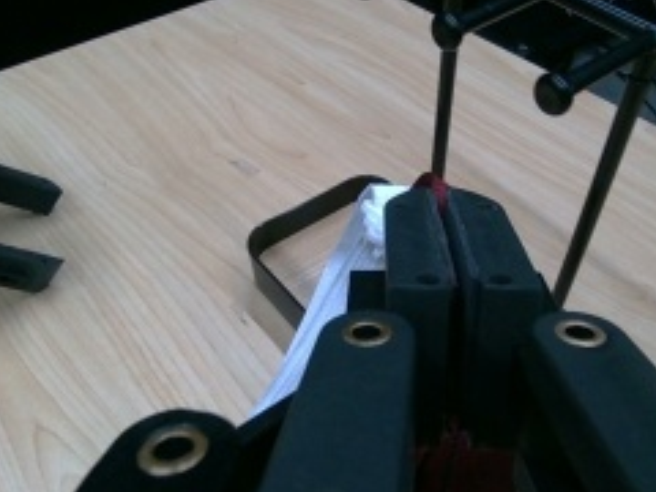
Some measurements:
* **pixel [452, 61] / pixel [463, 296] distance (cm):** 20.3
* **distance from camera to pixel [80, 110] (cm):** 47.2
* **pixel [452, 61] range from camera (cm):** 26.1
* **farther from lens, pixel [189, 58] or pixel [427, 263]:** pixel [189, 58]
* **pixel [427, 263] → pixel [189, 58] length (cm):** 48.4
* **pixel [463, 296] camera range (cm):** 8.3
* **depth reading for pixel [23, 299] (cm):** 35.3
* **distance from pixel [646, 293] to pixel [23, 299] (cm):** 36.1
